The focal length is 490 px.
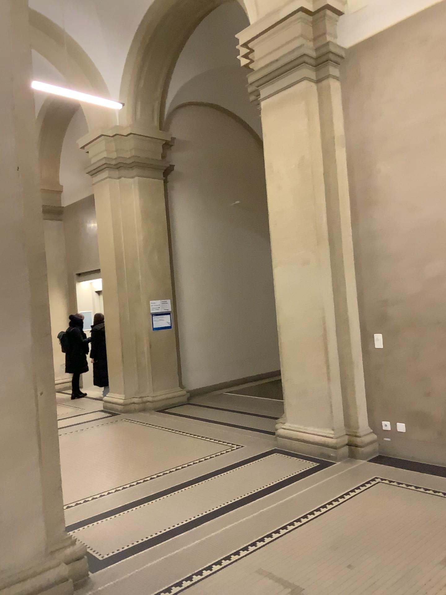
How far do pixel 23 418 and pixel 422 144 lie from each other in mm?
4100

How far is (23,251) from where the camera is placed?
2943 millimetres

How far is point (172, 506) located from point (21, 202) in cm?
267

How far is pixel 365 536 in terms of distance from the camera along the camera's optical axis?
332 cm

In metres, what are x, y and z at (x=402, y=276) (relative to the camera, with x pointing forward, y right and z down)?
(4.81, 1.75, -0.14)

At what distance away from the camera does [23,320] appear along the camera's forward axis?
2.90 metres

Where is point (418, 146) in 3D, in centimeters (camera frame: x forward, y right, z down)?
(467, 185, -137)

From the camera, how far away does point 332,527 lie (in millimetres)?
3482

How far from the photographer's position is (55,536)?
2998 mm

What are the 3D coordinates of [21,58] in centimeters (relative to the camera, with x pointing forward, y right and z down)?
(310, -126, -146)

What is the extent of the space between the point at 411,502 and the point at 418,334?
5.12ft

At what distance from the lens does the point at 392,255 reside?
4.87 metres

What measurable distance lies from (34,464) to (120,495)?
1.67m

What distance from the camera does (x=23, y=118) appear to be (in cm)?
307

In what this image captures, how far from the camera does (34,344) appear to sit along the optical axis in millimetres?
2982

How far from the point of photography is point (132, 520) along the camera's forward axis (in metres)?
3.84

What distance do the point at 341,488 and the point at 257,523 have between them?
0.91m
